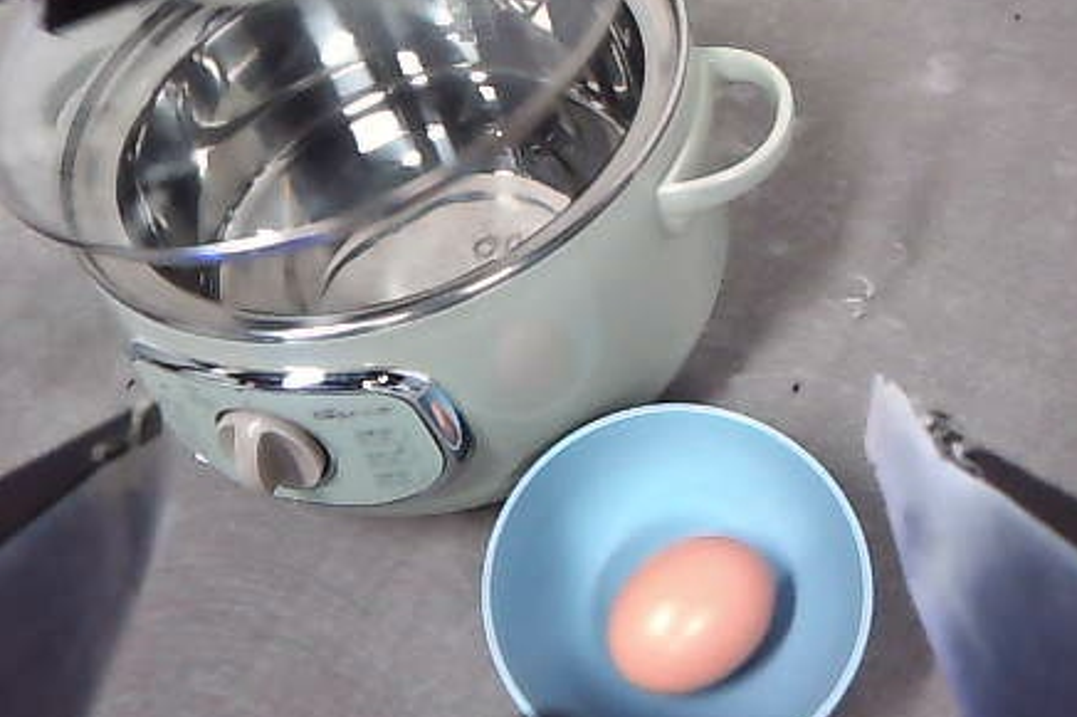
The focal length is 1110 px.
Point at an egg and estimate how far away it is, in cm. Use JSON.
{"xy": [690, 614], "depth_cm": 35.4}
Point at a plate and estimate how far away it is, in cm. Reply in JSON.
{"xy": [537, 555], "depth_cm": 38.1}
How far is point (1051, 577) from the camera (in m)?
0.10
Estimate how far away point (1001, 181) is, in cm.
48.6
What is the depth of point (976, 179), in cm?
49.0
